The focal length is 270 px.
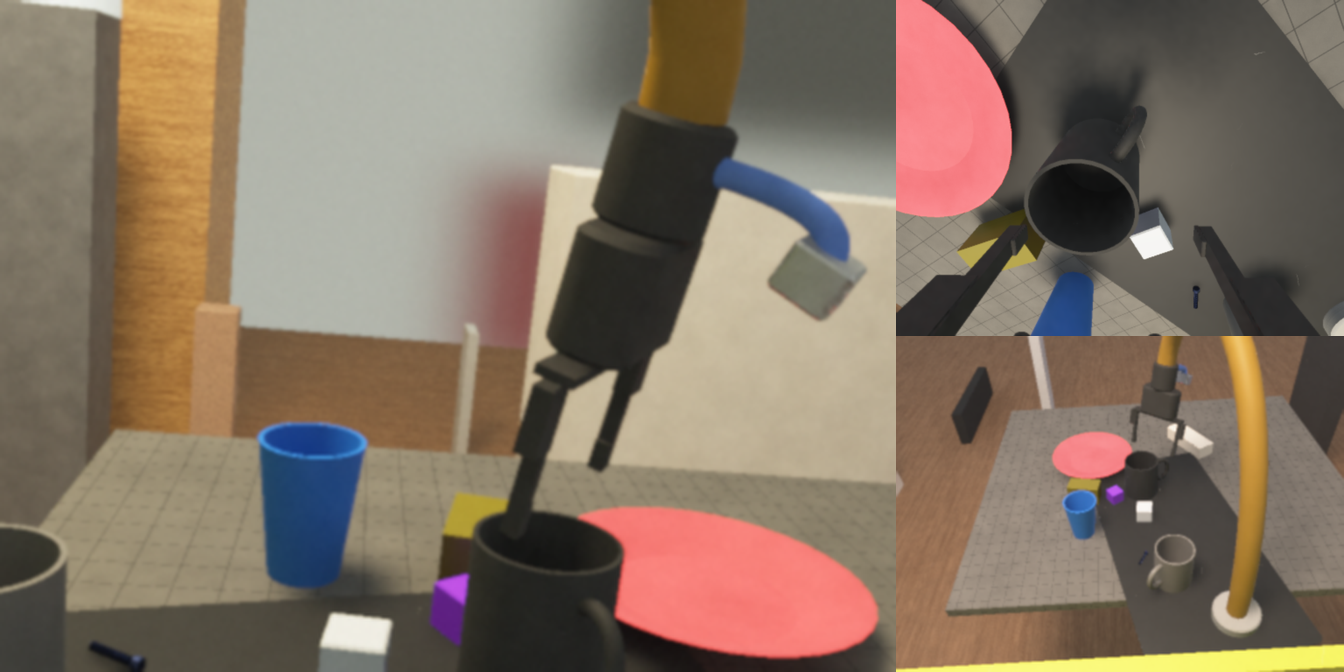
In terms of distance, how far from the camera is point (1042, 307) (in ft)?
1.313

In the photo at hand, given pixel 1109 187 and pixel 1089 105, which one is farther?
pixel 1109 187

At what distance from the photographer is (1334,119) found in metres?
0.248

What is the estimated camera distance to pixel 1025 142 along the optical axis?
28.0cm

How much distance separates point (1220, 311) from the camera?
14.67 inches

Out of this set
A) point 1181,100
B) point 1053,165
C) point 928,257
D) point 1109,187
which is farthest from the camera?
point 928,257

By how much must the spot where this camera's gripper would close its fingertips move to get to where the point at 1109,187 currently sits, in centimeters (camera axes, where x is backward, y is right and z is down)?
(-13.5, -0.5, -1.7)

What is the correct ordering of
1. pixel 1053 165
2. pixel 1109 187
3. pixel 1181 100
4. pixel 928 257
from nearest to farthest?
pixel 1053 165, pixel 1181 100, pixel 1109 187, pixel 928 257

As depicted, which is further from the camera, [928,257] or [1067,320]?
[928,257]

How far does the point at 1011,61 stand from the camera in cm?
24.5

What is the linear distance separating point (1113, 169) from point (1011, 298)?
32.7 centimetres

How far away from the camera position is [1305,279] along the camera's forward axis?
337mm

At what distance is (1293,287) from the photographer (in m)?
0.344

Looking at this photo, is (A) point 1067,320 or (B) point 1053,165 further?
(A) point 1067,320

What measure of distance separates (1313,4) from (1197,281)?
315 millimetres

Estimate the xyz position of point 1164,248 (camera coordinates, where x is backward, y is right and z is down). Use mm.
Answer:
(-285, 48, 86)

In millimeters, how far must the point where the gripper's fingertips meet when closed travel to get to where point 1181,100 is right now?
151

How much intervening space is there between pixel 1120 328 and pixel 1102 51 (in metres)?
0.388

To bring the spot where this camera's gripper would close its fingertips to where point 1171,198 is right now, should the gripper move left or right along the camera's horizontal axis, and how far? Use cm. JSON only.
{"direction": "right", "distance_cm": 6.3}

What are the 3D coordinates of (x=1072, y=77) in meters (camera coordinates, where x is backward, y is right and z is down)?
(-0.248, -0.044, -0.084)

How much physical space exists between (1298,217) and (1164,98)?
202mm

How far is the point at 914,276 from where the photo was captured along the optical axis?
1.278 feet

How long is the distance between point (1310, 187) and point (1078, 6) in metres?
0.285

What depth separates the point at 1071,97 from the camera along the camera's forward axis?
0.256m

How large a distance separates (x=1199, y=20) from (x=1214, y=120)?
88 mm

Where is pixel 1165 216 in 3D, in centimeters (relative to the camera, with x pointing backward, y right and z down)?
(-30.9, 5.3, 5.6)

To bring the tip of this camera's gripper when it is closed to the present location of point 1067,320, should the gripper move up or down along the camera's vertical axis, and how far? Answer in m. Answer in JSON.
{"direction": "down", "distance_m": 0.130}
